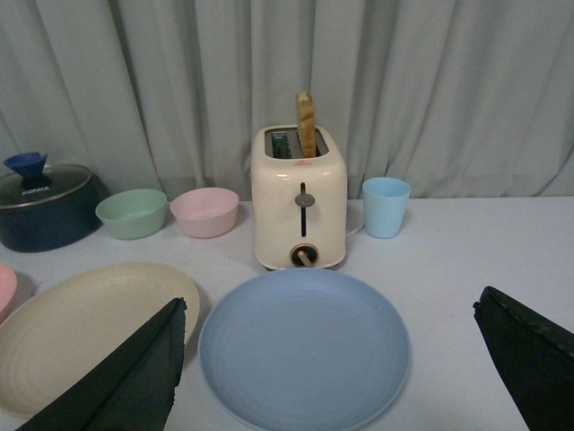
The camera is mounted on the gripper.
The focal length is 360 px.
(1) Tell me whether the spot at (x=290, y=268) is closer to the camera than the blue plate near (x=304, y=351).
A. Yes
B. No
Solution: B
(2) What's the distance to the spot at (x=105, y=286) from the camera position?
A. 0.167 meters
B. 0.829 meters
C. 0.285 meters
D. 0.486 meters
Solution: D
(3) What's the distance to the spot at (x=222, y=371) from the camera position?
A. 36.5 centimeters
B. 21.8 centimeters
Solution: A
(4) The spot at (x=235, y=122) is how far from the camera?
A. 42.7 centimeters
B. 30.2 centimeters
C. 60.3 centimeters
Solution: C
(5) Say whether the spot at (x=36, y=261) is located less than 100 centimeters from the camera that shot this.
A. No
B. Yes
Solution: B
